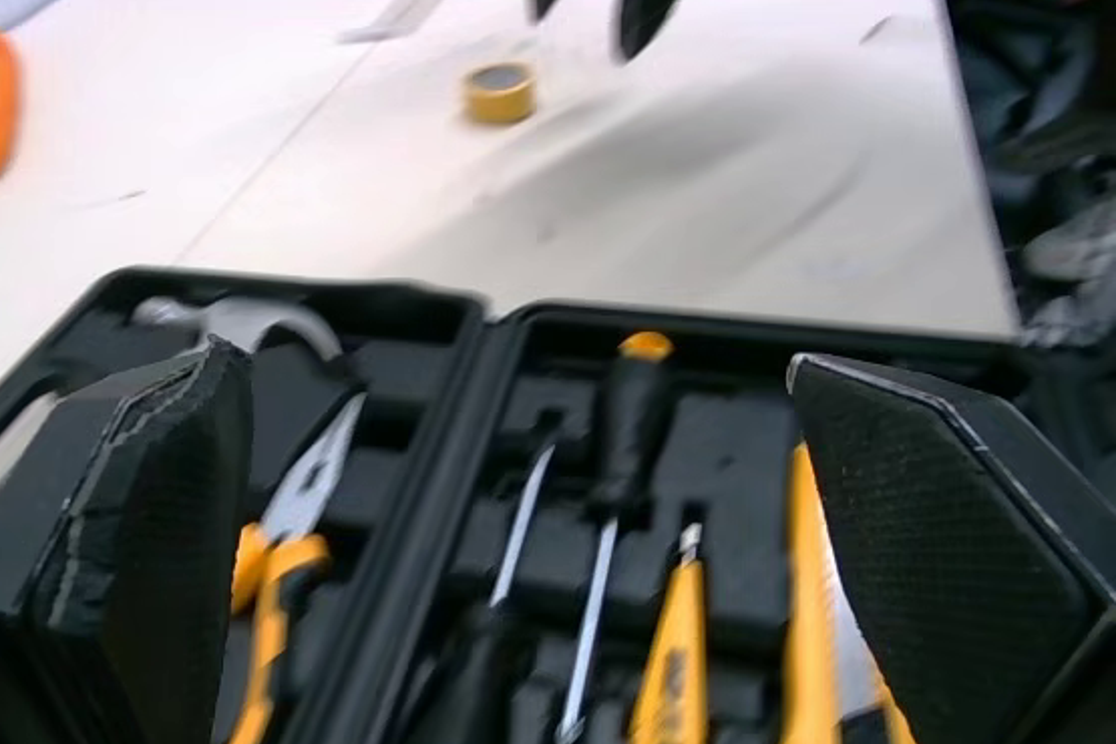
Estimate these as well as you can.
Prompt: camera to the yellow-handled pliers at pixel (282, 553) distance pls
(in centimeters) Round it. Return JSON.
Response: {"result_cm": 23}

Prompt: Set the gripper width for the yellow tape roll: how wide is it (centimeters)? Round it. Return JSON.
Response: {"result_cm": 4}

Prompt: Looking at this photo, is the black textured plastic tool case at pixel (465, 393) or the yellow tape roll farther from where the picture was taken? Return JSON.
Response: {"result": "yellow tape roll"}

